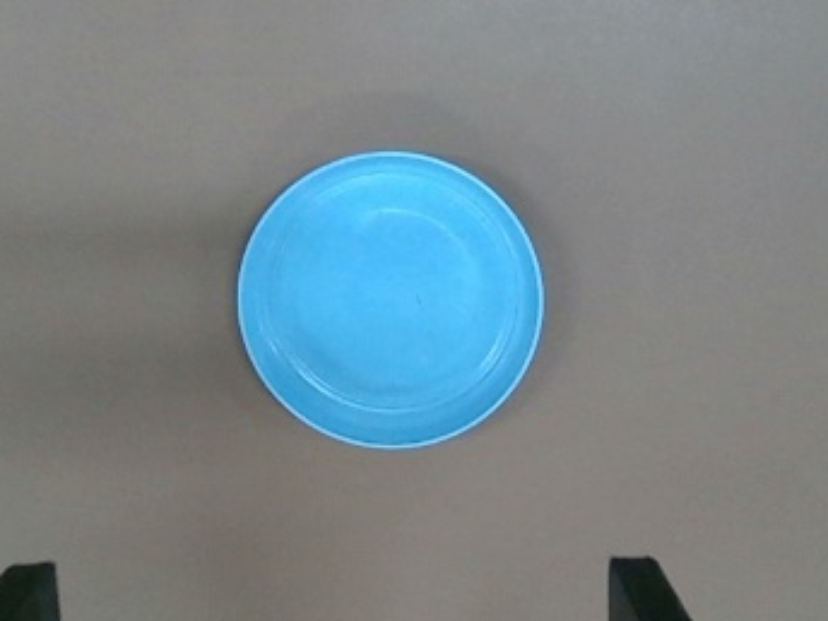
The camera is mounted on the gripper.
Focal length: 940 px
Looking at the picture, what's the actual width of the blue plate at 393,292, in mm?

About 197 millimetres

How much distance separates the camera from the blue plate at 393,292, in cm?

About 62.2 centimetres

